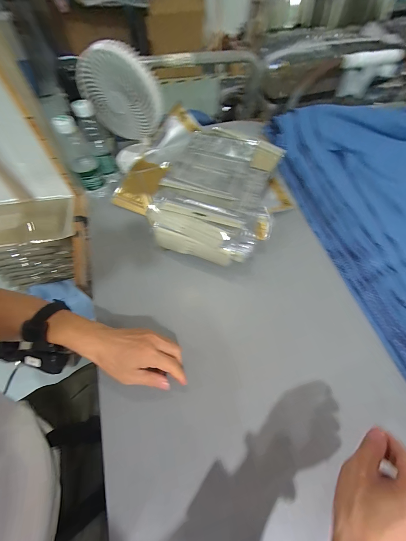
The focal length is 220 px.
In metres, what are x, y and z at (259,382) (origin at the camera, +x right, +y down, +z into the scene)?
(0.101, 0.201, 0.390)

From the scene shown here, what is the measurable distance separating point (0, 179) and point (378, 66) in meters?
1.137

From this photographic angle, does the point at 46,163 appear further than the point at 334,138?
No

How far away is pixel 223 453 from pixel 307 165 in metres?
0.672

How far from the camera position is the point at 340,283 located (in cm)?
46.3

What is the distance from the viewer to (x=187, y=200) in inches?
17.86

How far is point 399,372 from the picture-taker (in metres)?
0.383

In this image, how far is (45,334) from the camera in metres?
0.319

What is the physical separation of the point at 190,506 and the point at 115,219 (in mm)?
554

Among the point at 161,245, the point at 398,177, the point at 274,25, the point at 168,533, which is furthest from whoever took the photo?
the point at 274,25

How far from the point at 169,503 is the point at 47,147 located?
0.679 metres

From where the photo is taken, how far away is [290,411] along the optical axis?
0.356 meters

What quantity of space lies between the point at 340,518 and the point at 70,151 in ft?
2.419

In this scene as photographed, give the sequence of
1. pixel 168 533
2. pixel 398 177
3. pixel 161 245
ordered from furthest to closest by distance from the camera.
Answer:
pixel 398 177
pixel 161 245
pixel 168 533

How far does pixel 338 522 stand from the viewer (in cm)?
21.2

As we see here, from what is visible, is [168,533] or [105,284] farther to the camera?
[105,284]

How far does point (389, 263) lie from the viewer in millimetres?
442

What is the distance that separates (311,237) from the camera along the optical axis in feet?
1.695

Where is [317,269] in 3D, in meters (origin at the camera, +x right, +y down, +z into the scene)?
(0.250, -0.002, 0.475)

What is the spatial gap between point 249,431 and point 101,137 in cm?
68.3

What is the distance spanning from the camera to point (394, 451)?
0.246 meters

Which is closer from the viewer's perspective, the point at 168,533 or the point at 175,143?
the point at 168,533

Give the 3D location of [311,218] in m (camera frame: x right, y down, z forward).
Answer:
(0.267, -0.128, 0.537)
